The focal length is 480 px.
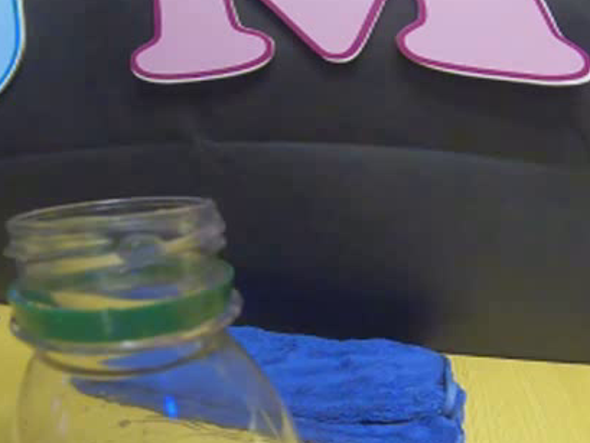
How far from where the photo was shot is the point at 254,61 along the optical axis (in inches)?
17.45

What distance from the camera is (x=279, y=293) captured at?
0.533 m

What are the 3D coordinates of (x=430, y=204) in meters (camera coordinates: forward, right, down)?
(0.472, 0.137, -0.026)

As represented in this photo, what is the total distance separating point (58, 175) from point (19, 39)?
19.9 centimetres

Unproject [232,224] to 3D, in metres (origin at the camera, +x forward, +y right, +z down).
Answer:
(0.510, -0.065, 0.003)

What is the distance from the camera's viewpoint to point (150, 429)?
75 mm

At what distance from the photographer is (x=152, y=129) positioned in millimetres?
481

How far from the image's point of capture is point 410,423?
1.102 feet

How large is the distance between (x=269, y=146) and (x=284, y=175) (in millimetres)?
37

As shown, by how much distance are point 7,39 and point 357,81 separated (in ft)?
1.259

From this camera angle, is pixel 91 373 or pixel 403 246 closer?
pixel 91 373

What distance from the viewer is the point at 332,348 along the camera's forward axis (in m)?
0.483

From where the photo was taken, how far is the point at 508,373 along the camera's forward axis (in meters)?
0.460

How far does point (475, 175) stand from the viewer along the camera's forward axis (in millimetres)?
454

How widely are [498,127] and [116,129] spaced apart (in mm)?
388

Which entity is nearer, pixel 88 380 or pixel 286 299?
pixel 88 380

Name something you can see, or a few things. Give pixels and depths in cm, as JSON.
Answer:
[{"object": "blue towel", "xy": [354, 387], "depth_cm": 38.9}]

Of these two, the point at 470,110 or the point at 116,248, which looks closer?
the point at 116,248
